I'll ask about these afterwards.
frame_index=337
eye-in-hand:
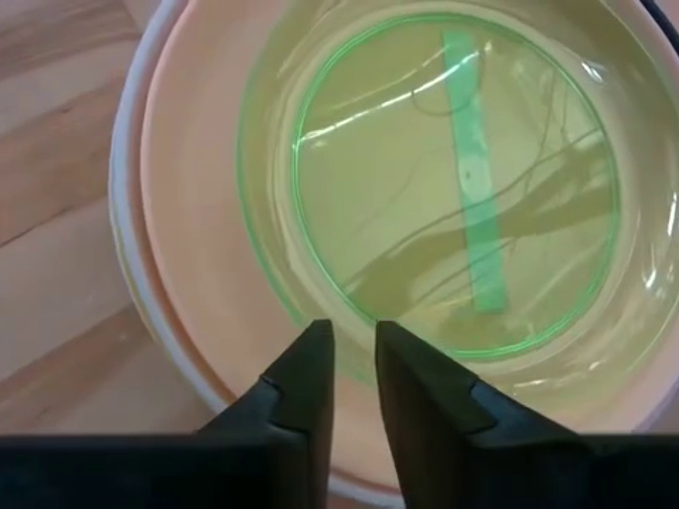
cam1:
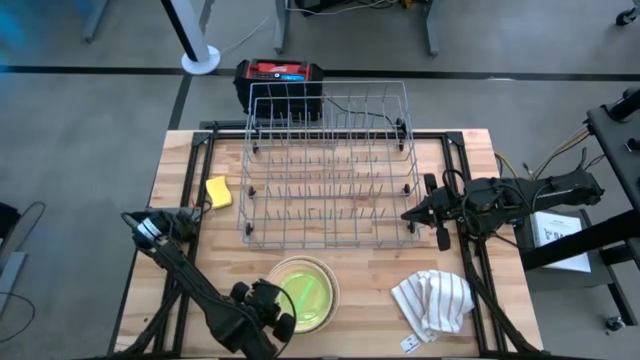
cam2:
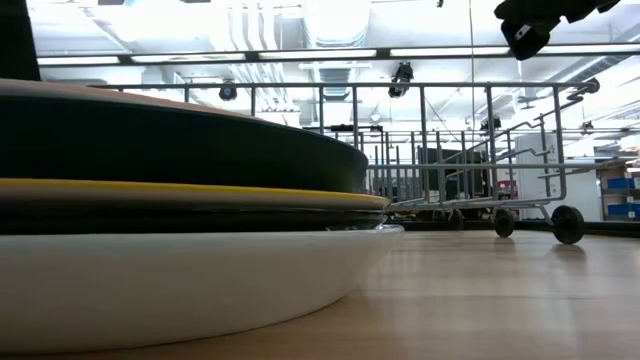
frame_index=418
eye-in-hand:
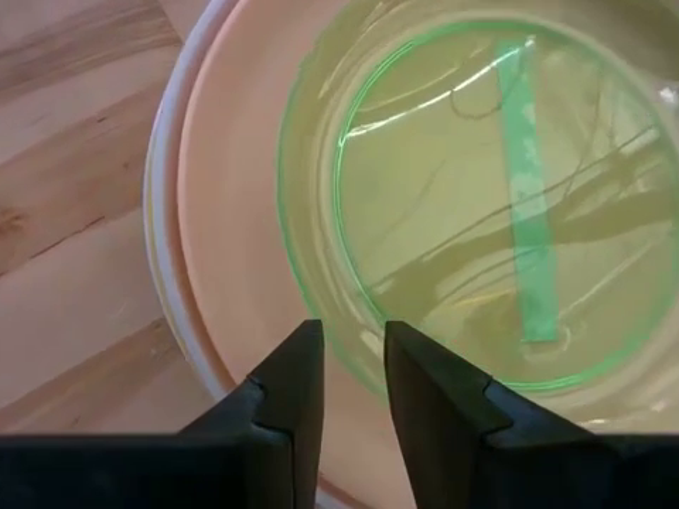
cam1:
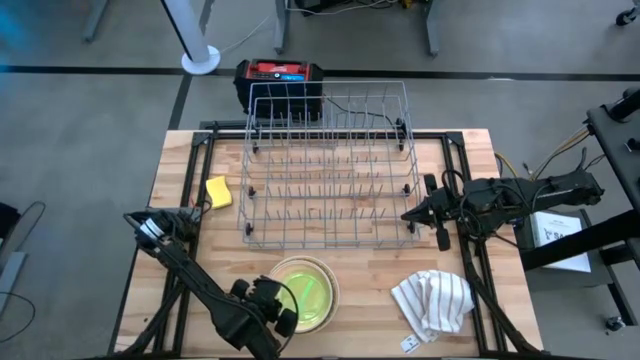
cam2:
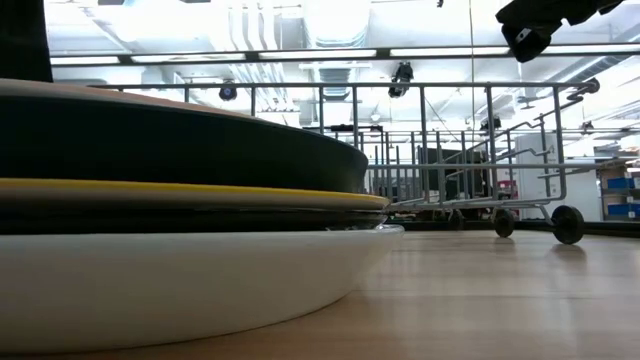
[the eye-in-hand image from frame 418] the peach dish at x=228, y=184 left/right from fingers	0.034 meters to the left
